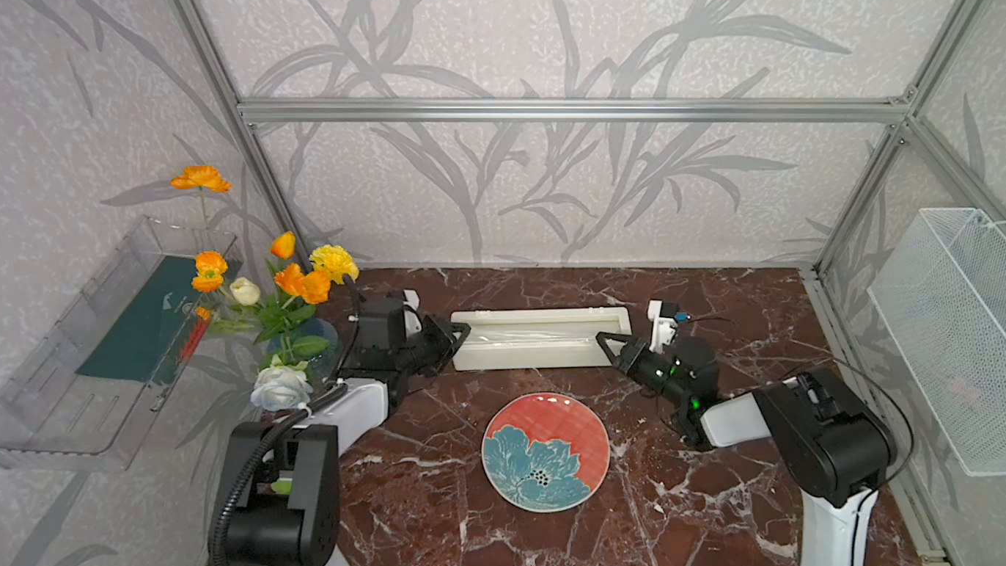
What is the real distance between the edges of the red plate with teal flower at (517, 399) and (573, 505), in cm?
20.8
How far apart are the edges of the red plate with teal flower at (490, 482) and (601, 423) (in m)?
0.217
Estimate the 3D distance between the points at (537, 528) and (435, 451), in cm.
22.1
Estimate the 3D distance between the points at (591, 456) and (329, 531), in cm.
51.4
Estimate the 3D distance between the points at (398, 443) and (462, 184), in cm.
52.6
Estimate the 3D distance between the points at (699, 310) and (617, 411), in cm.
31.4
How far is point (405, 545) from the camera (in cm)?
84.8
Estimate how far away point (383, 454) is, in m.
0.944
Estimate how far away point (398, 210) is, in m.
1.150
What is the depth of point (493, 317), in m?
1.058
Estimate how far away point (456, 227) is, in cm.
119.5
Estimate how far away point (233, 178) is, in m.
0.985
